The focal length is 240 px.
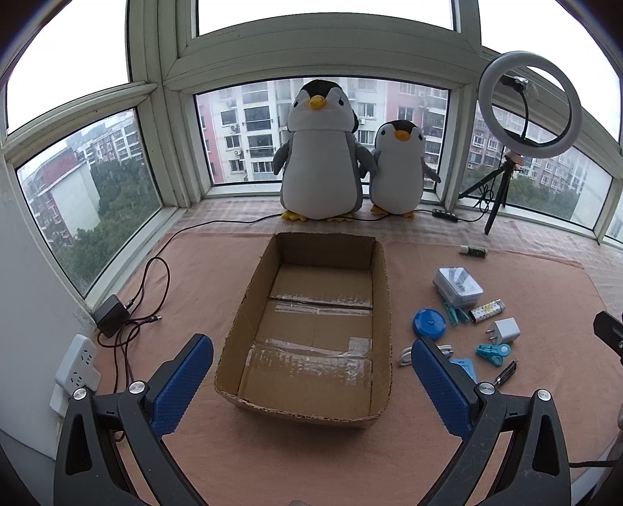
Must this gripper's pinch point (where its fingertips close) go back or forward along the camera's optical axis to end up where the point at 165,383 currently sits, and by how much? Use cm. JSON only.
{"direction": "back", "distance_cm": 6.3}

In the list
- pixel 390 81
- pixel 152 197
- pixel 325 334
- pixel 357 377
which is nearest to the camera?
pixel 357 377

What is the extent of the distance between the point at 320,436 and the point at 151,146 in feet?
2.28

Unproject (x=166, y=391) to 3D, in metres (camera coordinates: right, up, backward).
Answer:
(-0.051, -0.043, -0.063)

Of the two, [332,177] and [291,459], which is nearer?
[291,459]

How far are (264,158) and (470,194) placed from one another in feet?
1.92

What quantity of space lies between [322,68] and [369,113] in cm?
15.6

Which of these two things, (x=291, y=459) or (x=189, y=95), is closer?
(x=291, y=459)

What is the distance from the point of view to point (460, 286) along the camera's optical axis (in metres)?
0.32

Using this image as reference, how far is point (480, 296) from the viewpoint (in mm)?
342

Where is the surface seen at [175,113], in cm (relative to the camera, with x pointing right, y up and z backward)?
(-34.8, 38.7, -44.3)

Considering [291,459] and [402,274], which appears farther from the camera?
[402,274]

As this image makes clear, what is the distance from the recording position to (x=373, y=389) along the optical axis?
0.24 metres

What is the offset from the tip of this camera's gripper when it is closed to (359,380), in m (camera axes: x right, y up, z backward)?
(0.056, -0.100, -0.126)

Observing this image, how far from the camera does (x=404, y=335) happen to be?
305 millimetres

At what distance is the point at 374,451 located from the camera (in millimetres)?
197

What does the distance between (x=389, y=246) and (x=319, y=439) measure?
1.161ft

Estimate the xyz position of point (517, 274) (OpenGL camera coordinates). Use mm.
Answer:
(433, -19, -370)

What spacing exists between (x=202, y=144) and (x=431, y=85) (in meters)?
0.61

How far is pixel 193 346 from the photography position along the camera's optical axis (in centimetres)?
9.2

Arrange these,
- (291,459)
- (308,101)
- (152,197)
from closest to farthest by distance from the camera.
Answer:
(291,459)
(308,101)
(152,197)

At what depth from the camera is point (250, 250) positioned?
0.45 metres

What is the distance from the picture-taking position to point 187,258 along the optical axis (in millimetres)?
442

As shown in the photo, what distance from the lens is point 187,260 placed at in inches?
17.24

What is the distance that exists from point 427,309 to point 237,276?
31.1cm

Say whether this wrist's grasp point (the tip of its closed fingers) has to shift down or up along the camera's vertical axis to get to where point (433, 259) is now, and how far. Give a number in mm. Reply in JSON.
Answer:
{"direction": "up", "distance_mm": 47}

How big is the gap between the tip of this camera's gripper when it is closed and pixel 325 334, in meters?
0.19
